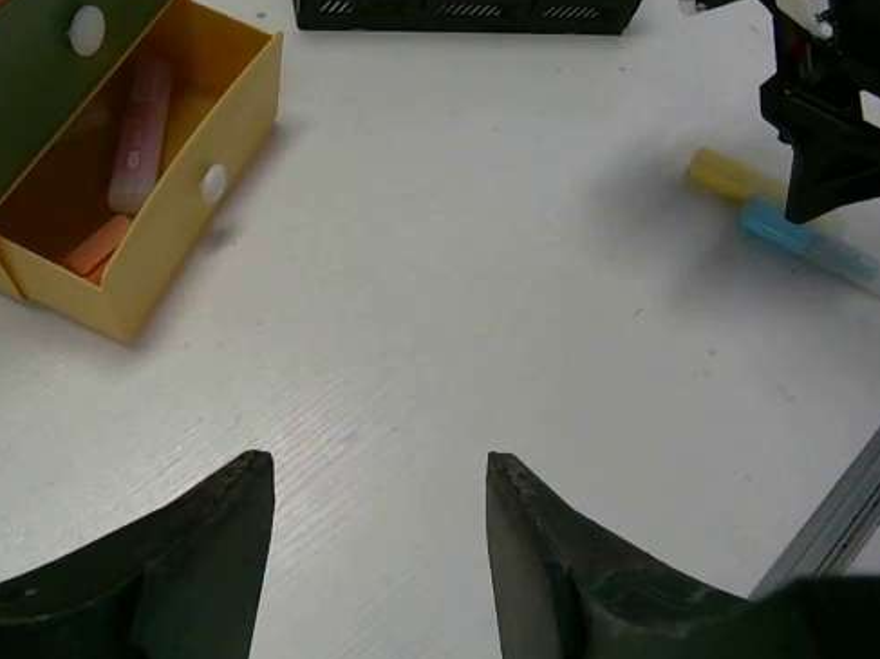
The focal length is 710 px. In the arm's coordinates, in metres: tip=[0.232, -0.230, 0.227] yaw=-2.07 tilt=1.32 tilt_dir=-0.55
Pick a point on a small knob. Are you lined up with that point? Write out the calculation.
Small knob: at (87, 27)
Going straight down, the gripper lands at: (302, 607)
Error right in the picture ~ -0.118 m
Error up in the picture ~ 0.226 m
Picture right, in the arm's axes = (cos(yaw), sin(yaw)) = (cos(-2.07), sin(-2.07)) = (-0.479, -0.878)
Picture up, in the arm's axes = (-sin(yaw), cos(yaw)) = (0.878, -0.479)
Move = error right * picture right + error up * picture up = -0.118 * (-0.479, -0.878) + 0.226 * (0.878, -0.479) = (0.255, -0.005) m
Goal = tip + move = (0.232, -0.230) + (0.255, -0.005) = (0.487, -0.235) m
Length of the move = sqrt(0.255**2 + (-0.005)**2) = 0.255 m
Lined up (within 0.02 m)? 0.255 >= 0.02, so no
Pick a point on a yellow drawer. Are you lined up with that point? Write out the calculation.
Yellow drawer: at (64, 219)
Going straight down, the gripper lands at: (302, 607)
Error right in the picture ~ -0.145 m
Error up in the picture ~ 0.202 m
Picture right, in the arm's axes = (cos(yaw), sin(yaw)) = (cos(-2.07), sin(-2.07)) = (-0.479, -0.878)
Picture up, in the arm's axes = (-sin(yaw), cos(yaw)) = (0.878, -0.479)
Move = error right * picture right + error up * picture up = -0.145 * (-0.479, -0.878) + 0.202 * (0.878, -0.479) = (0.247, 0.031) m
Goal = tip + move = (0.232, -0.230) + (0.247, 0.031) = (0.479, -0.199) m
Length of the move = sqrt(0.247**2 + 0.031**2) = 0.249 m
Lined up (within 0.02 m)? 0.249 >= 0.02, so no
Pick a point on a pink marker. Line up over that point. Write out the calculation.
Pink marker: at (145, 123)
Going straight down, the gripper lands at: (302, 607)
Error right in the picture ~ -0.107 m
Error up in the picture ~ 0.257 m
Picture right, in the arm's axes = (cos(yaw), sin(yaw)) = (cos(-2.07), sin(-2.07)) = (-0.479, -0.878)
Picture up, in the arm's axes = (-sin(yaw), cos(yaw)) = (0.878, -0.479)
Move = error right * picture right + error up * picture up = -0.107 * (-0.479, -0.878) + 0.257 * (0.878, -0.479) = (0.277, -0.029) m
Goal = tip + move = (0.232, -0.230) + (0.277, -0.029) = (0.509, -0.259) m
Length of the move = sqrt(0.277**2 + (-0.029)**2) = 0.279 m
Lined up already (within 0.02 m)? 0.279 >= 0.02, so no
